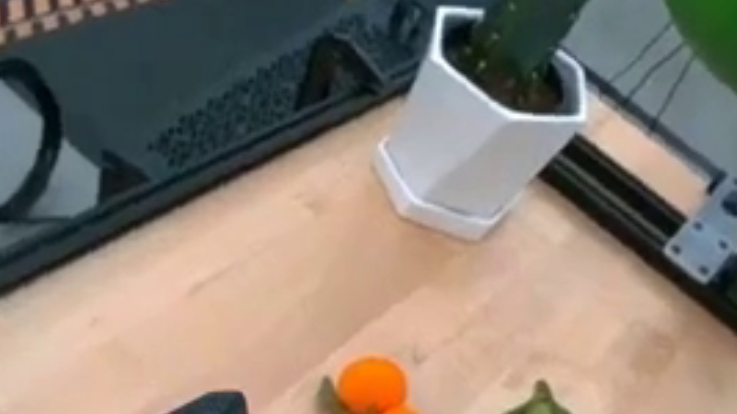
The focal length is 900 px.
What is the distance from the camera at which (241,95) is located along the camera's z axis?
4.083 feet

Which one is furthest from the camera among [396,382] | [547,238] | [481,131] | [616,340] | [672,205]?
[672,205]

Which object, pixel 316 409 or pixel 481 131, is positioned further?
pixel 481 131

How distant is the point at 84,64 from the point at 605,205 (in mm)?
1507

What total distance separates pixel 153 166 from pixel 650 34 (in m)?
2.489

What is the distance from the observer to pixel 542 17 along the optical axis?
635mm

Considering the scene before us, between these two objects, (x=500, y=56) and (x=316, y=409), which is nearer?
(x=316, y=409)

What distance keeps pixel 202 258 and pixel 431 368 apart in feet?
0.593

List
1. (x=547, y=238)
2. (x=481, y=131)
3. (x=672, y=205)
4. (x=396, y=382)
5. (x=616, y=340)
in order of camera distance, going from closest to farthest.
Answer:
(x=396, y=382) → (x=481, y=131) → (x=616, y=340) → (x=547, y=238) → (x=672, y=205)

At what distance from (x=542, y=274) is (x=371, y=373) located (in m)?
0.232

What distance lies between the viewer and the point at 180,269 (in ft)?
2.088

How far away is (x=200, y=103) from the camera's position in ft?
3.976

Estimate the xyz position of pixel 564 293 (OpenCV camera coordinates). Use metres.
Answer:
(0.166, 0.073, 0.740)

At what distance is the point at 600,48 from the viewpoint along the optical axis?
116.64 inches

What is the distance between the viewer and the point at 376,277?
2.258ft

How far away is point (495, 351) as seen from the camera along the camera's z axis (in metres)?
0.670

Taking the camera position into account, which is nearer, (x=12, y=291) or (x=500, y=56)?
(x=12, y=291)

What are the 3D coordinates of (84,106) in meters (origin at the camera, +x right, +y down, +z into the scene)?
(-0.581, -0.205, 1.953)

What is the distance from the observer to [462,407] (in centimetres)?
62.4

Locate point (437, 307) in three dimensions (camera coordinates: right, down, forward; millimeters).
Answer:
(54, 78, 683)

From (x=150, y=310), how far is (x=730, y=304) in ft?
1.629

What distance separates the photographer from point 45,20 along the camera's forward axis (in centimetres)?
210.6

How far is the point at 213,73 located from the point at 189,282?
1595 mm
